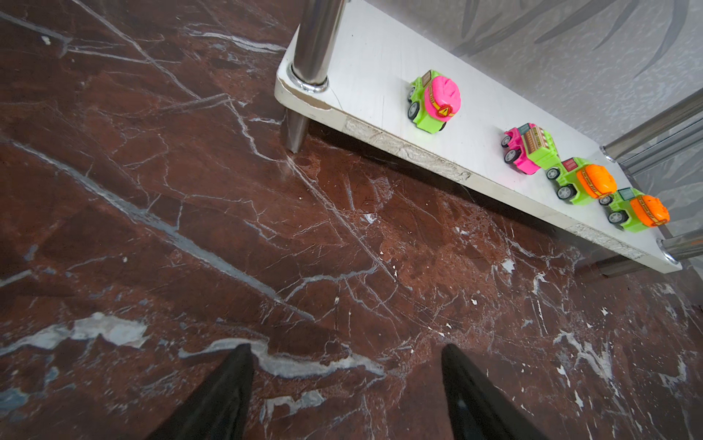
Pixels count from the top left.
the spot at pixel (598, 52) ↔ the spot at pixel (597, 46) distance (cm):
1.5
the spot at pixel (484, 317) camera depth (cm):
23.0
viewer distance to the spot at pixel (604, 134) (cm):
60.7
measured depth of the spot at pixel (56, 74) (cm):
17.8
